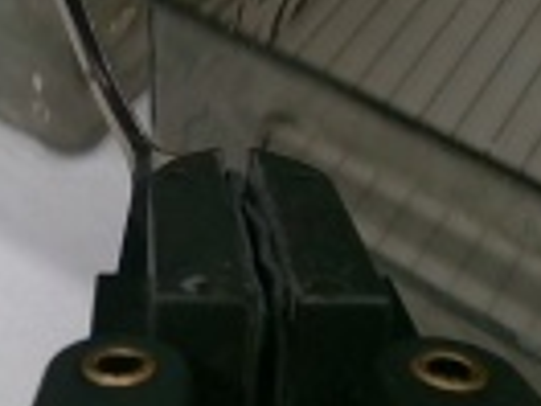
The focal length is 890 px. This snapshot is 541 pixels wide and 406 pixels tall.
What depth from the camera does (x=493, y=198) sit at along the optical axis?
164 millimetres

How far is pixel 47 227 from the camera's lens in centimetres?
23.3

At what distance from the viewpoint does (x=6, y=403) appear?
207 mm

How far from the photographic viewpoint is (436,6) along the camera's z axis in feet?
0.936

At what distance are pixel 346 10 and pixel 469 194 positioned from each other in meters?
0.129

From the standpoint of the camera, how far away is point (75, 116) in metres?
0.234

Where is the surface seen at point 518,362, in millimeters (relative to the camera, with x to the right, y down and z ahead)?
(50, 33, 196)

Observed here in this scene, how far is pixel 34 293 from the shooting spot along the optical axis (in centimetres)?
22.2

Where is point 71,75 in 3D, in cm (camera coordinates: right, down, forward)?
(-5.1, -3.3, 22.3)

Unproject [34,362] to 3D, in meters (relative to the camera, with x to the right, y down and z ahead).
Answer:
(-0.057, 0.039, 0.212)

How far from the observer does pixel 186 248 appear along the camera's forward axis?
8.5cm

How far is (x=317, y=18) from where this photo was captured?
10.92 inches

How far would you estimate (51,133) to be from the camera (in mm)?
238
